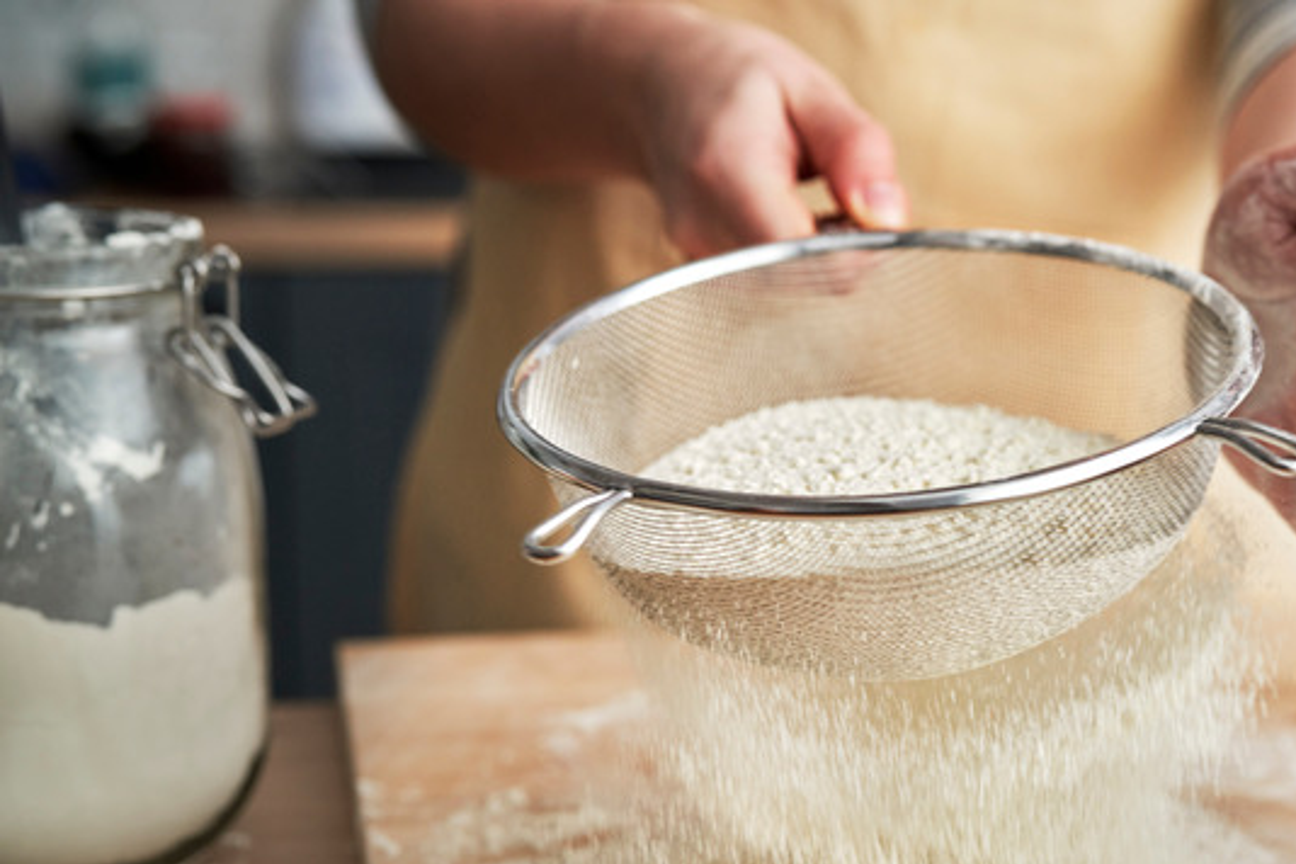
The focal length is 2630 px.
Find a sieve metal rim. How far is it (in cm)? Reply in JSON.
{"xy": [913, 498], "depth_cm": 73.7}
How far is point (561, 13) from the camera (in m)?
1.043
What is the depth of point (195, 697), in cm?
84.2
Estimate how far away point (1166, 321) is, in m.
0.907
